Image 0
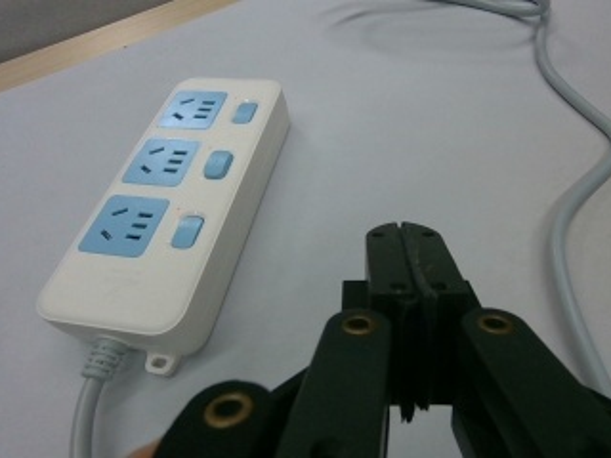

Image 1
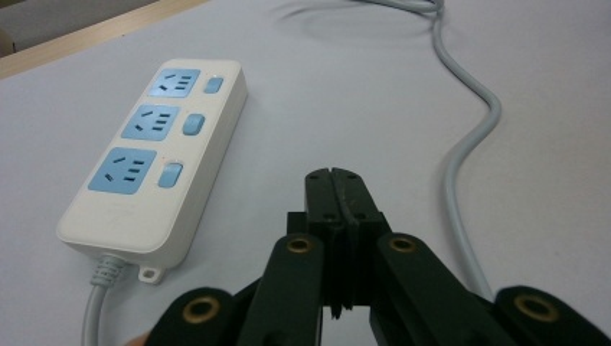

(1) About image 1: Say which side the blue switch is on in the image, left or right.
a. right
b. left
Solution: b. left
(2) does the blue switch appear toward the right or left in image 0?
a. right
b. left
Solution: b. left
